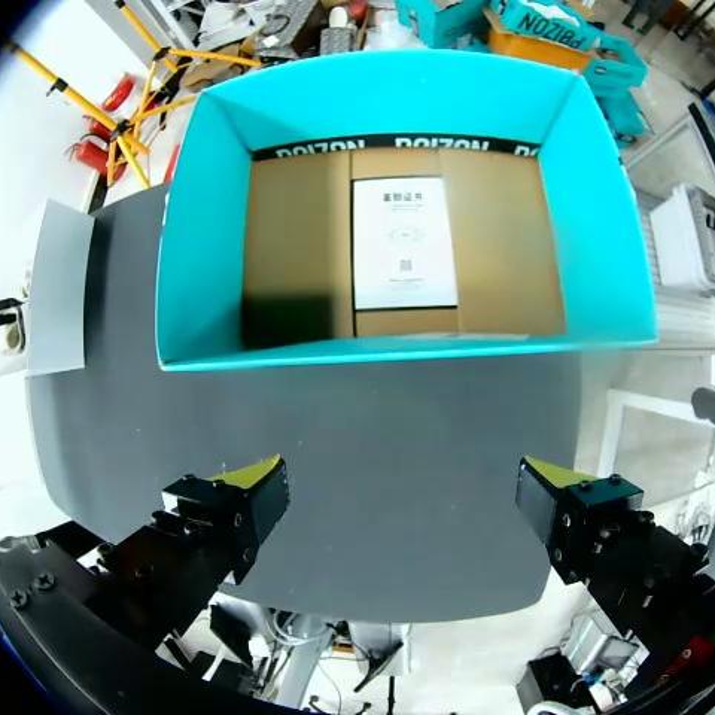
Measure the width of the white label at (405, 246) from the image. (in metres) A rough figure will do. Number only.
0.11
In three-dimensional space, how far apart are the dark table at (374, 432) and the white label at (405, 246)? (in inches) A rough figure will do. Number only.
8
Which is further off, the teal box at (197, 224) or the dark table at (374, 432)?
dark table
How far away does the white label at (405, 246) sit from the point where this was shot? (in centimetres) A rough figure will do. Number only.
35
